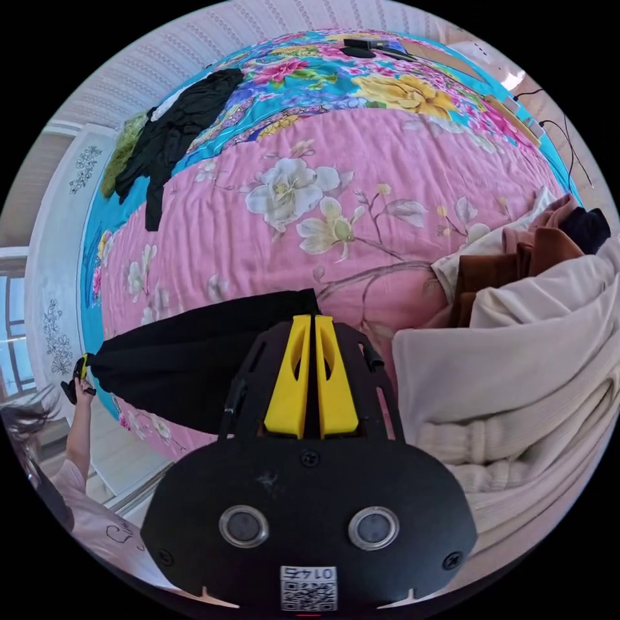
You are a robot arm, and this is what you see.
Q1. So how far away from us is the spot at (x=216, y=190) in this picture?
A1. 0.284 metres or so.

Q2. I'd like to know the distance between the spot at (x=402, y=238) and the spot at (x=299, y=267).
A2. That's roughly 0.152 metres.

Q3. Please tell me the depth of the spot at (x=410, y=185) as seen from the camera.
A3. 0.201 metres.

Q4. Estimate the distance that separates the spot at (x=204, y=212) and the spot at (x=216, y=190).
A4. Around 0.050 metres.

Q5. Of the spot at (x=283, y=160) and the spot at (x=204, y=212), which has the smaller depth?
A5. The spot at (x=283, y=160) is closer.

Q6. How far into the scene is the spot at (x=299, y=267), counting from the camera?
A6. I'd say 0.261 metres.

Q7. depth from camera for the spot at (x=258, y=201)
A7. The depth is 0.263 metres.

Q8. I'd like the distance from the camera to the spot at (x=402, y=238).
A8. Roughly 0.216 metres from the viewpoint.

